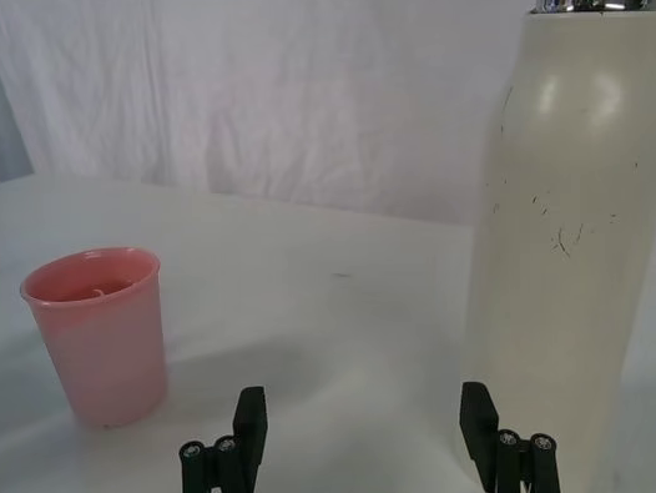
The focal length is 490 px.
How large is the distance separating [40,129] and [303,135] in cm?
54.6

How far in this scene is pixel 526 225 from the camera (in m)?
0.171

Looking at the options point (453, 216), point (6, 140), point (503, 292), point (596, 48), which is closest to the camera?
point (596, 48)

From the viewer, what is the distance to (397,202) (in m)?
0.632

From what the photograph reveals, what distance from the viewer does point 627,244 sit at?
162mm

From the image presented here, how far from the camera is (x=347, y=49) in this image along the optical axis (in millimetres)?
589

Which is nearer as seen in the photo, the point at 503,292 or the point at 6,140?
the point at 503,292

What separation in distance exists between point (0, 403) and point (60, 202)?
1.463 feet

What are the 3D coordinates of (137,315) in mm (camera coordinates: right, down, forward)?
(-99, 36, 260)

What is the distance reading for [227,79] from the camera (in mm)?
682

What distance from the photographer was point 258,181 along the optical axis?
0.722m

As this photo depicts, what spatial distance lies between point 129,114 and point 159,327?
60.8 cm

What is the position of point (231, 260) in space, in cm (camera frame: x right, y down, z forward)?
(-9.3, 1.3, 48.1)

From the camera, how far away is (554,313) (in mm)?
177

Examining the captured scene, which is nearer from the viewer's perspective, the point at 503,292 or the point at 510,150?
the point at 510,150

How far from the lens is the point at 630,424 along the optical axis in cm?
26.1

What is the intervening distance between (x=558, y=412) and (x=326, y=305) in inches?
8.81

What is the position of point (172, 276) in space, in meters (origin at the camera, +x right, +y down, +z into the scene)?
(-0.141, 0.027, 0.454)

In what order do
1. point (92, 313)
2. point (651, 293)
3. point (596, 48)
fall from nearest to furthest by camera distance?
1. point (596, 48)
2. point (92, 313)
3. point (651, 293)

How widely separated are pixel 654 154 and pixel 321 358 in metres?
0.234

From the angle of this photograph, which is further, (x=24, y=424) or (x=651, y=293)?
(x=651, y=293)

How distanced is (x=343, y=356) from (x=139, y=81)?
24.13 inches

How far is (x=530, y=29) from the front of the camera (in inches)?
6.36
